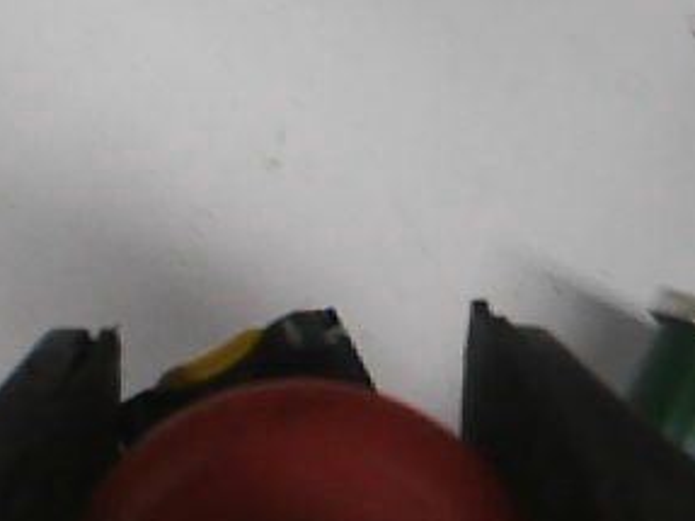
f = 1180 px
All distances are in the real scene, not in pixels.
how far away is the point at (98, 153) from the point at (37, 158)
It's about 13mm.
How far away from the viewer does the point at (611, 49) sit?
It's 279mm away.
What's the depth to the point at (148, 248)?
I'd estimate 259mm.
Tell me the distance from the viewpoint to the point at (85, 279).
Roughly 257mm from the viewpoint.
How far is the point at (328, 391) away from the point at (85, 279)?
Around 162mm.
Which lies at a shorter distance from the camera: the point at (134, 88) or the point at (328, 391)?
The point at (328, 391) sits closer.
